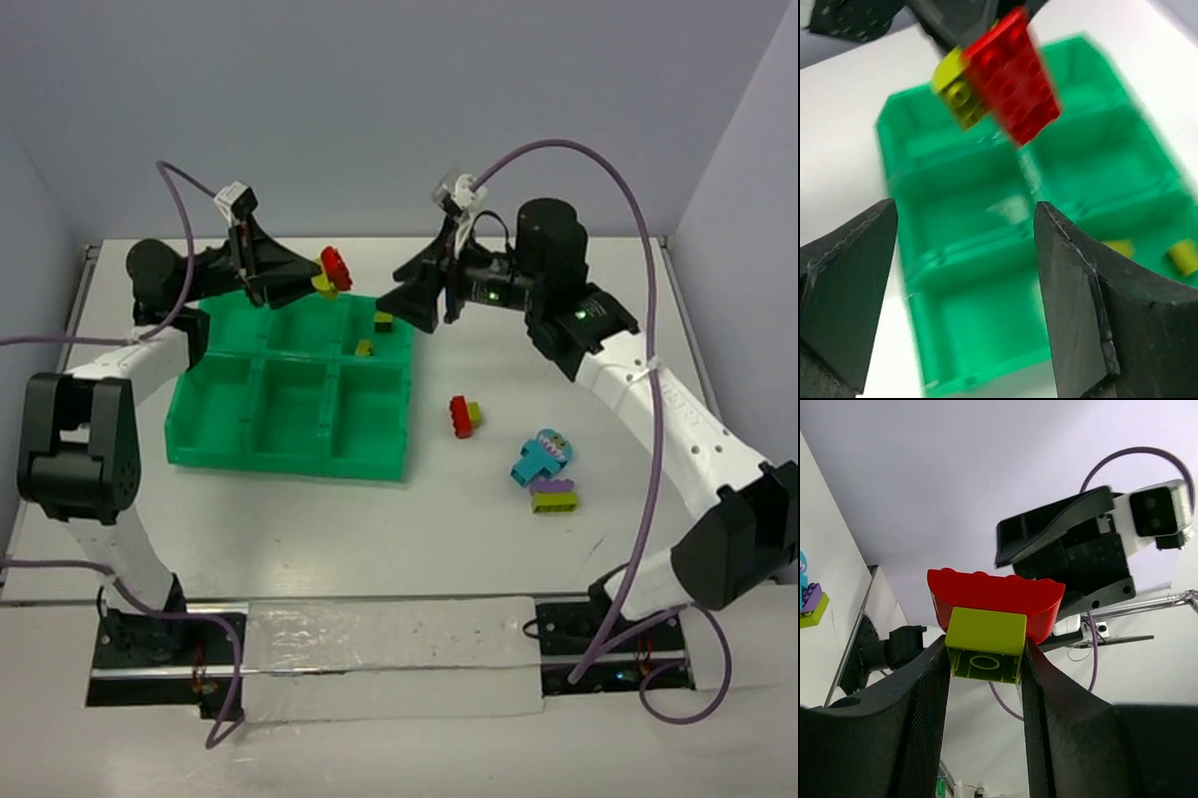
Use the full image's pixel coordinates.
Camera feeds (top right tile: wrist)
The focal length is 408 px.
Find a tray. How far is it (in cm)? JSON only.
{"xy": [979, 380], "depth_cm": 35.2}
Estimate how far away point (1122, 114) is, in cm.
49.6
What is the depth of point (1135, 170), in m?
0.517
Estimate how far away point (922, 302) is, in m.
0.428
